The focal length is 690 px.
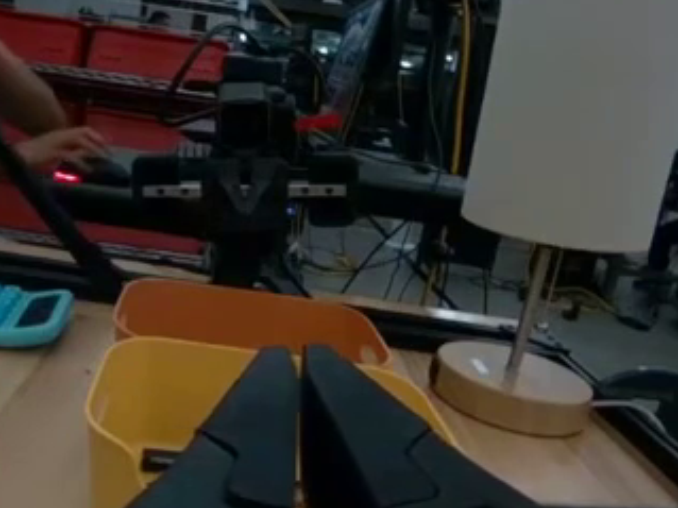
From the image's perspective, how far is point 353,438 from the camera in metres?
0.07

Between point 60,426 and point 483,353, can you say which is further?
point 483,353

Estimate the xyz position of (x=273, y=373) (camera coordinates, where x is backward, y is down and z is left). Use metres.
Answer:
(-0.093, 0.016, 0.009)

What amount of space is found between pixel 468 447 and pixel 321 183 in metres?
0.25

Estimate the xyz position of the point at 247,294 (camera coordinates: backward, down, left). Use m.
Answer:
(-0.603, 0.035, 0.081)

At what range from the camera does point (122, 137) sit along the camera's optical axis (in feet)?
8.35

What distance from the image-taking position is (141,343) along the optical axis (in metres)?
0.44

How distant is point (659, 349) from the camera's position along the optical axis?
3.94m

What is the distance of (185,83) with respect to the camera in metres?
2.49

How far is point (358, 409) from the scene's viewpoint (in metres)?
0.08

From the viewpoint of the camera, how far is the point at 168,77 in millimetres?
2535

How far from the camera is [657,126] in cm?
58.3

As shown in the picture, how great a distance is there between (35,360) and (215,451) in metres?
0.55

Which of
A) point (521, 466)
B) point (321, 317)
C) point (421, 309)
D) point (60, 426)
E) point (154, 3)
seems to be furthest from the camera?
point (154, 3)

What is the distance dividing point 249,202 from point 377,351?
0.505ft

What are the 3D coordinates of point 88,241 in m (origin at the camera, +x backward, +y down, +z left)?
(-0.720, -0.014, 0.272)

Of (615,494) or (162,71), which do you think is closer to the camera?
(615,494)

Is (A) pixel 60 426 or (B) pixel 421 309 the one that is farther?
(B) pixel 421 309

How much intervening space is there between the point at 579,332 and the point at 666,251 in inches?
35.90

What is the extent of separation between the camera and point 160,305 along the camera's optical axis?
582mm

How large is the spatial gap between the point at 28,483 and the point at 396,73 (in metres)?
0.94

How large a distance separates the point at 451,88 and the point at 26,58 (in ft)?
5.85

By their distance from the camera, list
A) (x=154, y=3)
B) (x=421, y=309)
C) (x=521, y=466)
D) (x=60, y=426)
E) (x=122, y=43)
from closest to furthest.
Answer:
(x=60, y=426)
(x=521, y=466)
(x=421, y=309)
(x=122, y=43)
(x=154, y=3)
